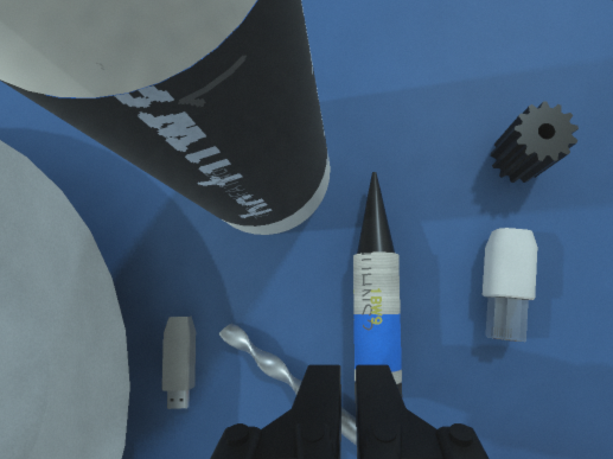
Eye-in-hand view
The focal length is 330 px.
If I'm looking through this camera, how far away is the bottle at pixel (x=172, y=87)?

approximately 0.046 m

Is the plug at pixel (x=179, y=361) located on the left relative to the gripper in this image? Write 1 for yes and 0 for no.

1

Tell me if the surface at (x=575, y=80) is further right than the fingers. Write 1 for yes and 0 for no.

1

